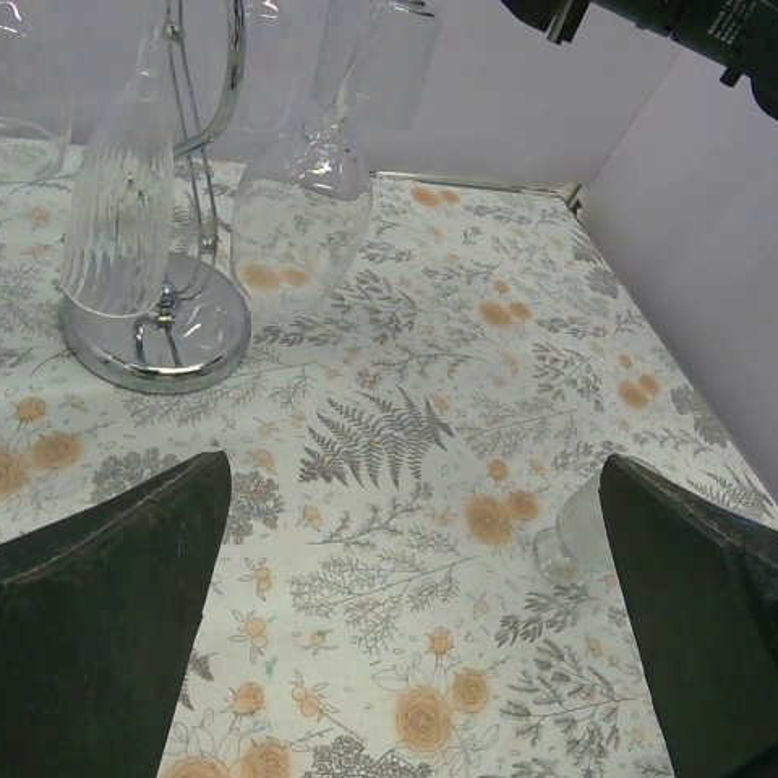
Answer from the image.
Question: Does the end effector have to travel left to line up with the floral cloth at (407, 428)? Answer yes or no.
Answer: yes

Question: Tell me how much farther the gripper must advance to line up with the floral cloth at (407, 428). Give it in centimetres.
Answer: approximately 25.8 cm

